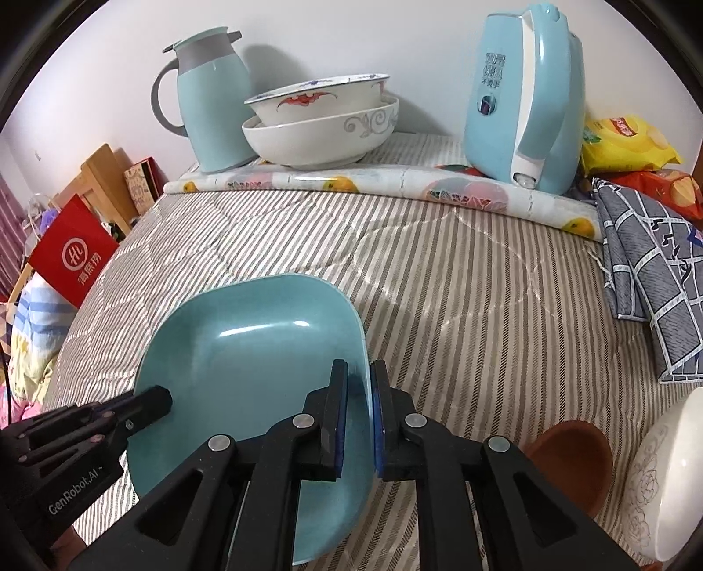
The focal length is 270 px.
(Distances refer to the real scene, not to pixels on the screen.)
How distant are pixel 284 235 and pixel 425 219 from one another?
13.2cm

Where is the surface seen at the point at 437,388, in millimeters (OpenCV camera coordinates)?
(48, 53, 151)

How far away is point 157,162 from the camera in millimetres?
535

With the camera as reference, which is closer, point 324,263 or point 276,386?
point 276,386

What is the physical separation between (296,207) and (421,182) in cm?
12.8

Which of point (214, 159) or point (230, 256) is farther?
point (214, 159)

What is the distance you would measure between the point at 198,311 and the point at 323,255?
10.9 cm

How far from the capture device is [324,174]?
0.848 feet

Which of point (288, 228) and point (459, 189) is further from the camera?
point (288, 228)

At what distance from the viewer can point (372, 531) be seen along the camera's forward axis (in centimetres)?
10.8

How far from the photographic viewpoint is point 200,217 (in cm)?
29.3

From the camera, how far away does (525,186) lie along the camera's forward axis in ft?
0.665

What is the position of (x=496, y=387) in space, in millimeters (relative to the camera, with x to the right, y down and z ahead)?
(86, 54, 145)

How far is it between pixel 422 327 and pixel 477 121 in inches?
9.03

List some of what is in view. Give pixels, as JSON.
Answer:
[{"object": "white bowl", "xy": [672, 479]}]

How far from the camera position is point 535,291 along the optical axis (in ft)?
0.585

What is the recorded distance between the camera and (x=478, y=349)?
16.1 cm

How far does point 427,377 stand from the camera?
0.156 metres
